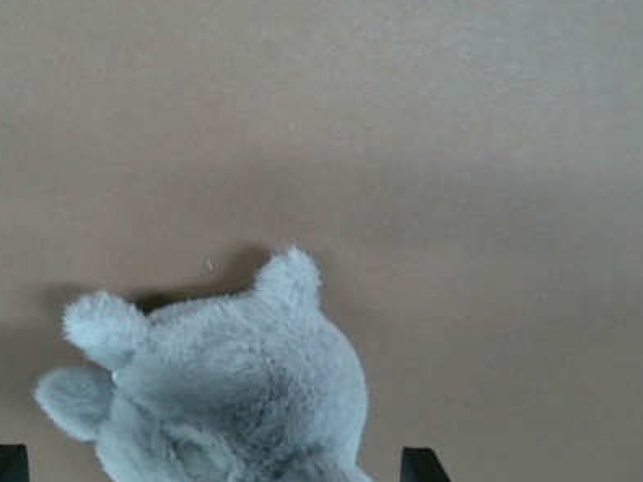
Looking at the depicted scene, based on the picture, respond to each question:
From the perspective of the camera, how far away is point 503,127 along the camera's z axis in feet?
0.830

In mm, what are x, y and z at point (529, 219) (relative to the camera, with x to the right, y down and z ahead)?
(84, -9, 266)

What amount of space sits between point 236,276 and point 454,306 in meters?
0.092

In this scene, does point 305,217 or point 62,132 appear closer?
point 62,132

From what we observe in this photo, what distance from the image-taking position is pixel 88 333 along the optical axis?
0.192m

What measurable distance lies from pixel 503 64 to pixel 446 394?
0.136m

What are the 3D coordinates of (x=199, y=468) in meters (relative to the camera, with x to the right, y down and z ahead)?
(-0.036, 0.066, 0.181)

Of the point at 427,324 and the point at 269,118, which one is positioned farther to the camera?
the point at 427,324

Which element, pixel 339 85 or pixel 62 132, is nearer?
pixel 62 132

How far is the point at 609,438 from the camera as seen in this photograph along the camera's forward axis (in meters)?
0.306

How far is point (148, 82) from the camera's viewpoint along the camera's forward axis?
0.212m

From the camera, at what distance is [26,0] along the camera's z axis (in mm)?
195

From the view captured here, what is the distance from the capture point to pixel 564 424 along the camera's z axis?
296mm

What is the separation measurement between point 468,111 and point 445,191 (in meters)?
0.031

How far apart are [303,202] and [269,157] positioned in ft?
0.071

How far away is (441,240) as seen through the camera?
0.257 meters

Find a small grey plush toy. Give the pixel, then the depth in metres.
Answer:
(225, 433), 0.181 metres

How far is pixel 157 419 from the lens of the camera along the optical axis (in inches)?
7.30
